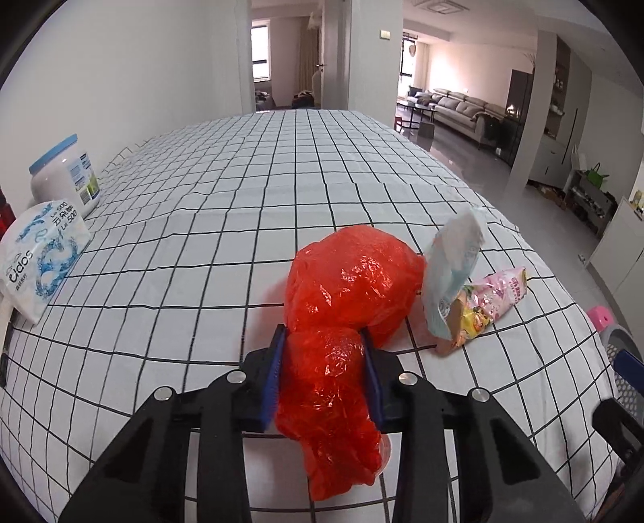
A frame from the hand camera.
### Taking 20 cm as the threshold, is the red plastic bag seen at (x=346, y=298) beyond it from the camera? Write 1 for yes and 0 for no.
0

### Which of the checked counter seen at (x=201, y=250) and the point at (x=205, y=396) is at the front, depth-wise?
The point at (x=205, y=396)

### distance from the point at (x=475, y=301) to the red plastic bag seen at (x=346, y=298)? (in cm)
Approximately 11.1 cm

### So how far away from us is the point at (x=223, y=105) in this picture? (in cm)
Approximately 152.1 cm

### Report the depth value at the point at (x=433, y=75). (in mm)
Approximately 4394 mm

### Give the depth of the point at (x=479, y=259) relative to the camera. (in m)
Approximately 0.219 m

